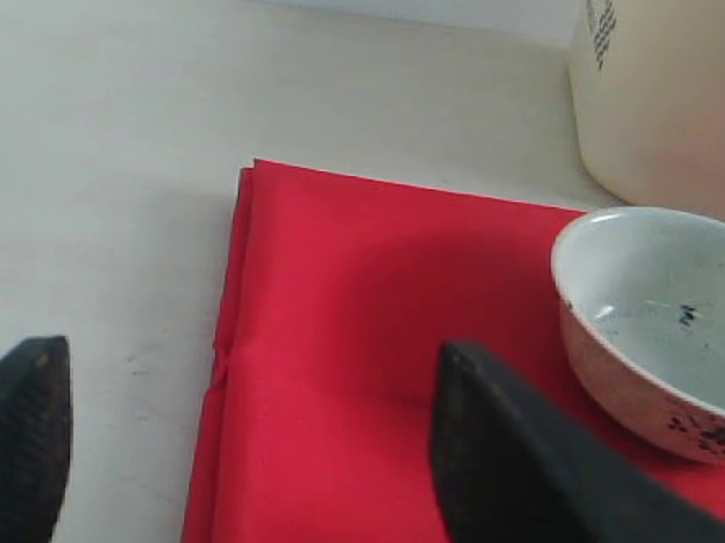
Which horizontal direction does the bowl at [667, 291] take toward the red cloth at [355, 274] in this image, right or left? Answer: left
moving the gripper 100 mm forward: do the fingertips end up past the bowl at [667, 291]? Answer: No.
